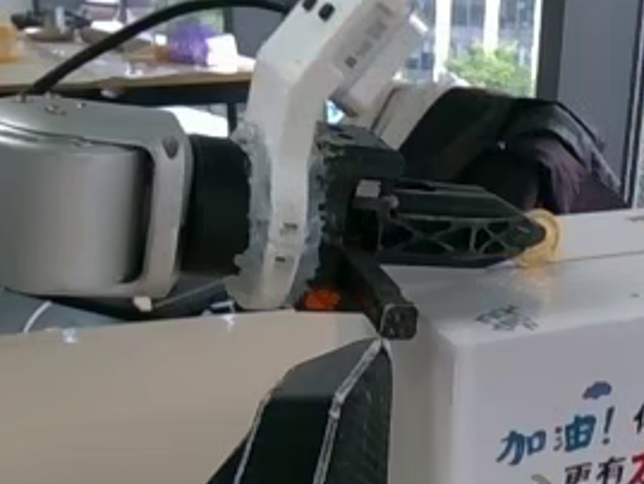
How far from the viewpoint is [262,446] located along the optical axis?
0.07 metres

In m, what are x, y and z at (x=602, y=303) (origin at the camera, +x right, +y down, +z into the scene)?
(0.093, 0.020, 0.304)

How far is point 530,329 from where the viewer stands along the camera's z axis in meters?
0.28

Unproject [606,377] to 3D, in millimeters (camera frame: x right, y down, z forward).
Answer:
(94, 45, 300)

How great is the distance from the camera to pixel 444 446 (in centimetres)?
29.0

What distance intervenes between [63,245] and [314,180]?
0.257 ft

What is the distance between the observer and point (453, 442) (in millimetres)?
287

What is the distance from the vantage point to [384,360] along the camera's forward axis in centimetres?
9.6

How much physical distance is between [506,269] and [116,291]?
129 millimetres

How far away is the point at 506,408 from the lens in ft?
0.95

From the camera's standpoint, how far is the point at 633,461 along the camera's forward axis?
12.40 inches

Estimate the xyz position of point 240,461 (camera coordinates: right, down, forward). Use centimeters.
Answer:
(-0.6, 1.7, 7.4)

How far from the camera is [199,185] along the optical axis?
11.69 inches

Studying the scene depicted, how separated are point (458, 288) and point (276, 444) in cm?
23.7

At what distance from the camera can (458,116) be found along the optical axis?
0.93 m

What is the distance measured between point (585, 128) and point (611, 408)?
62.5cm
